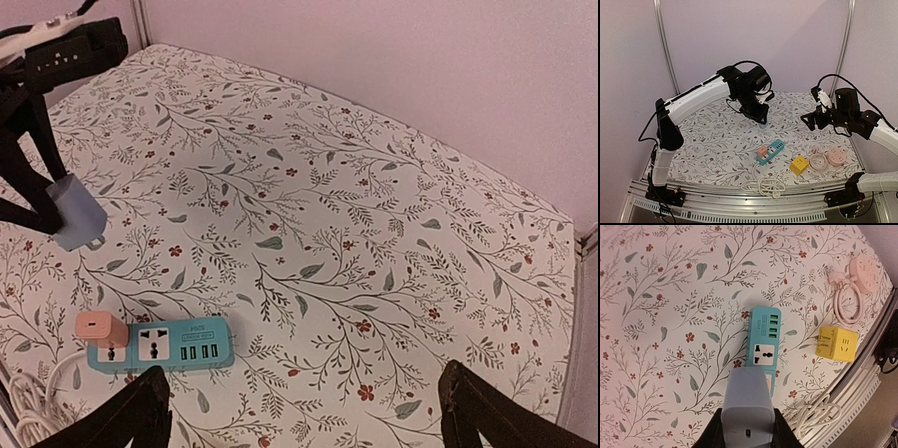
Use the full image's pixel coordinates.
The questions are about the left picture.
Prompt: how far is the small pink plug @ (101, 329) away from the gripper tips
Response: 24.3 cm.

